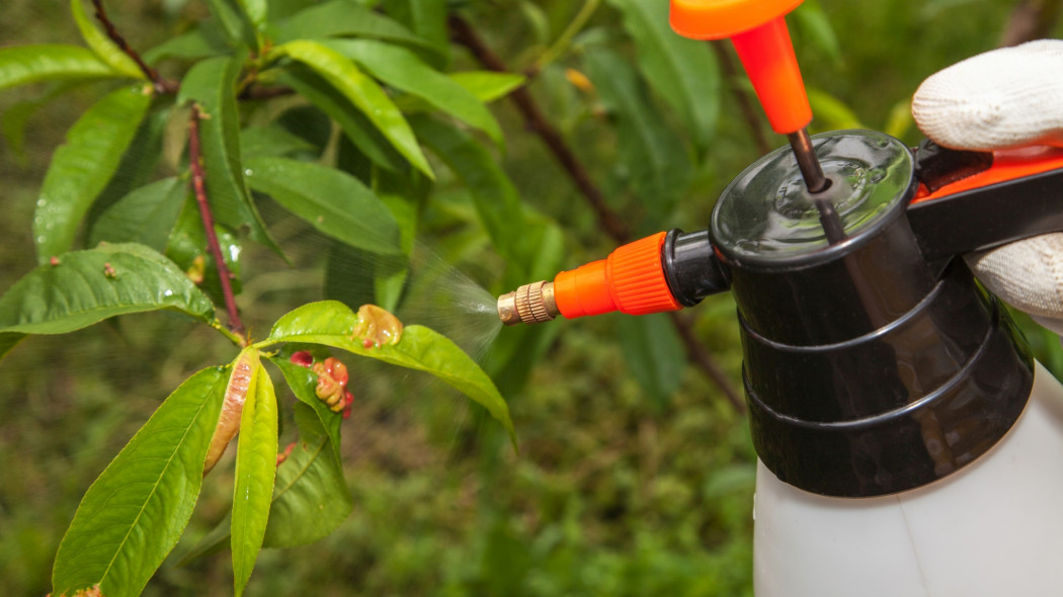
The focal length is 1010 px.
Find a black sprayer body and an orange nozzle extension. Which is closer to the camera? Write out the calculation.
Black sprayer body: at (863, 328), depth: about 23.2 cm
Orange nozzle extension: at (598, 288), depth: about 26.7 cm
Comparison: 23.2 < 26.7
Closer: black sprayer body
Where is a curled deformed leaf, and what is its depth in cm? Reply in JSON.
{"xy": [398, 354], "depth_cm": 27.8}
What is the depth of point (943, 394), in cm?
23.6
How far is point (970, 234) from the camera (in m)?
0.23
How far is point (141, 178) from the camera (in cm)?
34.2
